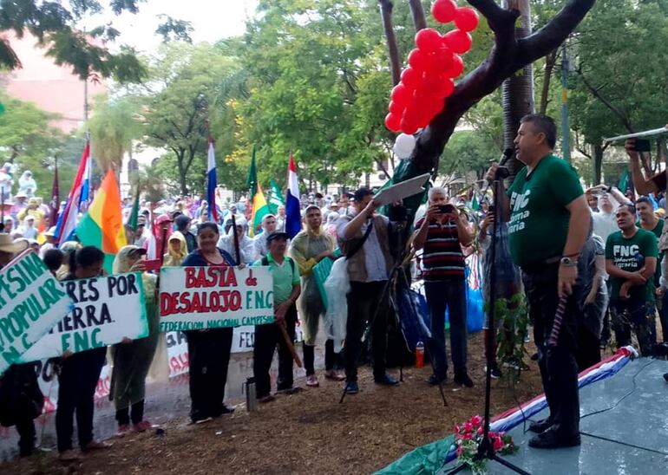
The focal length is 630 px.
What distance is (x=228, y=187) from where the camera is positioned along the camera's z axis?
38.4 m

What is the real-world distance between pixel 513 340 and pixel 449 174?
31.0 m

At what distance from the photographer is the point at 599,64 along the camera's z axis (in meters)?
20.0

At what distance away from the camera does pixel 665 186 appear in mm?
4922

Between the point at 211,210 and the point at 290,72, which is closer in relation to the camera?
the point at 211,210

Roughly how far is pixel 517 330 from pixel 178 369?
387 cm

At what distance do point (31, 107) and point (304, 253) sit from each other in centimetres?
3007

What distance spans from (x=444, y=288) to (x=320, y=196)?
19477 mm

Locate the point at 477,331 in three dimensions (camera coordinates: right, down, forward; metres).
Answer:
(2.01, 1.32, 8.84)

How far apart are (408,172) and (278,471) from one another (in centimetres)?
328

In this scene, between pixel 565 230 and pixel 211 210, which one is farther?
pixel 211 210

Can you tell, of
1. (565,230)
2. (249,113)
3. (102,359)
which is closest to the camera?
(565,230)

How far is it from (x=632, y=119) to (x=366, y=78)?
9597 millimetres

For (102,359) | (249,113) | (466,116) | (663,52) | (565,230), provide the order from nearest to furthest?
(565,230)
(102,359)
(663,52)
(249,113)
(466,116)

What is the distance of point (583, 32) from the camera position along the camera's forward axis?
1848 cm

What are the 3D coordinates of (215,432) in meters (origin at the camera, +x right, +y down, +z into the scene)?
(-0.96, 1.57, 5.09)

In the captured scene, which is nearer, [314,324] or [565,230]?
[565,230]

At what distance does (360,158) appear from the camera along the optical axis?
68.1 feet

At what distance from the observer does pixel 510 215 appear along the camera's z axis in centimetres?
385

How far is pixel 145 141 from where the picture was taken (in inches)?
1409

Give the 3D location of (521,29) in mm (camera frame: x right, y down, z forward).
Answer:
(2041, -2267, 6855)

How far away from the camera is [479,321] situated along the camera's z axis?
8867 millimetres

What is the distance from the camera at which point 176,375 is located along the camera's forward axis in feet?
23.7
